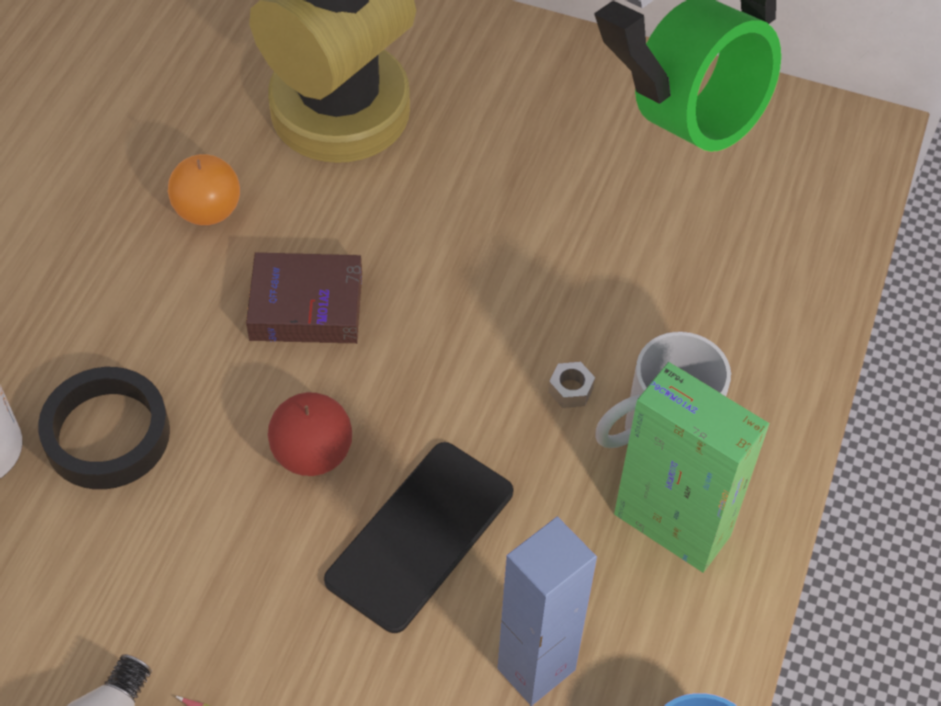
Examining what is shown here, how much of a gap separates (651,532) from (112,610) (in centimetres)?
40.8

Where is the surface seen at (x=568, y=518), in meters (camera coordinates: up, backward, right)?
(-0.128, -1.199, 0.076)

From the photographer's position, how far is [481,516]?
119.0 centimetres

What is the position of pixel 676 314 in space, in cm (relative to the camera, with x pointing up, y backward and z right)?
(3.2, -130.7, 17.4)

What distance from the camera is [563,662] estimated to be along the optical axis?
1.093 meters

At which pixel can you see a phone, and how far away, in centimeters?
(418, 537), 117.9 centimeters

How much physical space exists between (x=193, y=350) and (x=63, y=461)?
0.148 meters

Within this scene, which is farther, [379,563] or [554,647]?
[379,563]

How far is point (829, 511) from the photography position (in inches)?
89.45

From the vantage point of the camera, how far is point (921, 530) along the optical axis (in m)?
2.257

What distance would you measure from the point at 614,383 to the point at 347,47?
1.162 feet

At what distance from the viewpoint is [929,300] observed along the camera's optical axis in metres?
2.486

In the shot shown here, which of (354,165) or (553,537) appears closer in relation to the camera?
(553,537)

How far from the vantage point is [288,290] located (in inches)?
50.44

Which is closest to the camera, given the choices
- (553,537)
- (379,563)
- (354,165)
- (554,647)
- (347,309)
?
(553,537)

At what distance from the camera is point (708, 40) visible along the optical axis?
100.7 centimetres

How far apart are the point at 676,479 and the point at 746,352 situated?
0.729 feet

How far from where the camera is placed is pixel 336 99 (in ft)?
4.456
